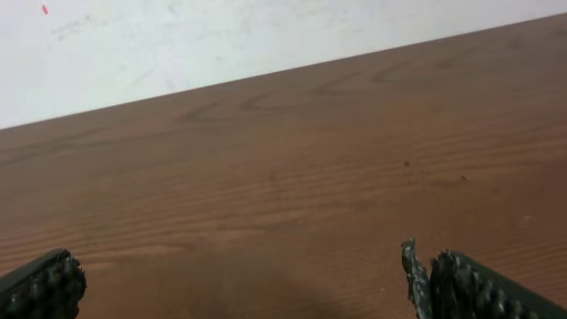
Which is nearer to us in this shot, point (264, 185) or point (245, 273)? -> Pretty sure it's point (245, 273).
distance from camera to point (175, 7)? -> Somewhere near 52.1 centimeters.
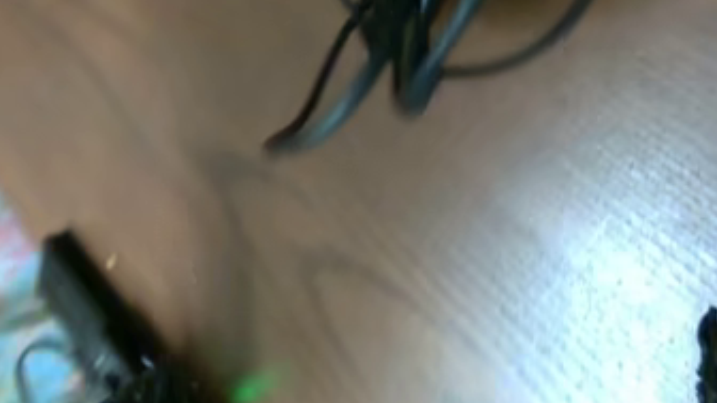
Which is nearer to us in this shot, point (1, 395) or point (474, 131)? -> Pretty sure it's point (474, 131).
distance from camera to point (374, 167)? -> Somewhere near 34.0 centimeters.
